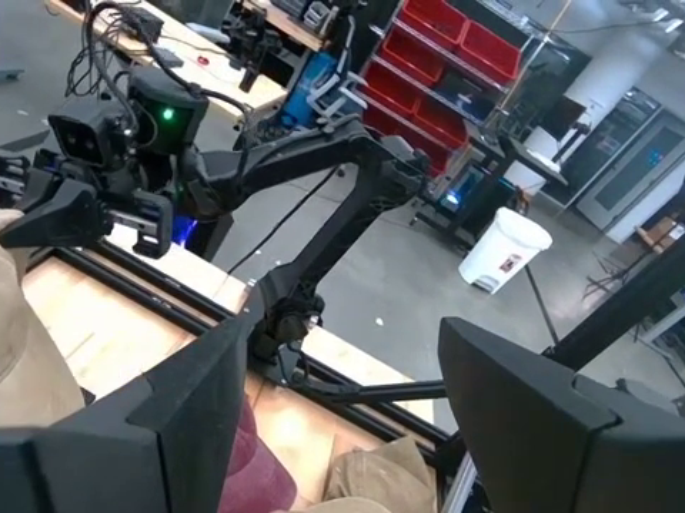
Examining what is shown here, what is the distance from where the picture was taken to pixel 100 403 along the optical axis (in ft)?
0.209

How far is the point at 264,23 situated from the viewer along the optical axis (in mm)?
2351

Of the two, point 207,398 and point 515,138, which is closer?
point 207,398

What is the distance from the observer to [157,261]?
0.802 meters

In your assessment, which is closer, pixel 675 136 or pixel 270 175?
pixel 270 175

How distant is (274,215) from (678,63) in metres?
4.657

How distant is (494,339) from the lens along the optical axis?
0.300 feet

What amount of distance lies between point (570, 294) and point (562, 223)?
1309 millimetres

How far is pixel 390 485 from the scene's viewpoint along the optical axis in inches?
25.22

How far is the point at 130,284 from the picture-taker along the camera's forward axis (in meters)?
0.723

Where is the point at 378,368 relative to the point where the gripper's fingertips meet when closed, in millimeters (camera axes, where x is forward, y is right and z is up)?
(814, 69, -202)

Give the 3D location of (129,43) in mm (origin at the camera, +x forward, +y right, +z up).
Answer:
(1777, -853, 853)

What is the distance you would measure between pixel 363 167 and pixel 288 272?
217 millimetres

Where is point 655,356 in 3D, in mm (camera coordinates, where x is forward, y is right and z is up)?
(5027, 3237, -1047)

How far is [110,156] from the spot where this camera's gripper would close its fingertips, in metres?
0.359

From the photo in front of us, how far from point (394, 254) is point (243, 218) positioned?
4.387 ft

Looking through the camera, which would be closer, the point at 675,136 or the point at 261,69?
the point at 261,69

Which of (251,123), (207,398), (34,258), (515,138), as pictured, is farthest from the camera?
(515,138)

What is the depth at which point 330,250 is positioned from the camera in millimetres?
652

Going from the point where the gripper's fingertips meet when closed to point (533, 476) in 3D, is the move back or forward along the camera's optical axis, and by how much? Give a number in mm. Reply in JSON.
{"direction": "back", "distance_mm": 37}

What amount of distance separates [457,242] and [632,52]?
2689 mm

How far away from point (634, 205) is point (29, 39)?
6041 mm

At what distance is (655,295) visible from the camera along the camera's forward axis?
59.2cm

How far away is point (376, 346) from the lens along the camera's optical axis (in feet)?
8.446

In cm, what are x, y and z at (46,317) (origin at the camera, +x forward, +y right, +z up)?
(61.0, -41.5, -8.5)

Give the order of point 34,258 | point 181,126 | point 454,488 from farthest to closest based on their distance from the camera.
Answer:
point 454,488 → point 34,258 → point 181,126

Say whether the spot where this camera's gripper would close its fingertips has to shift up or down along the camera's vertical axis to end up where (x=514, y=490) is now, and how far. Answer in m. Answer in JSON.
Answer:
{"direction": "down", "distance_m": 0.019}
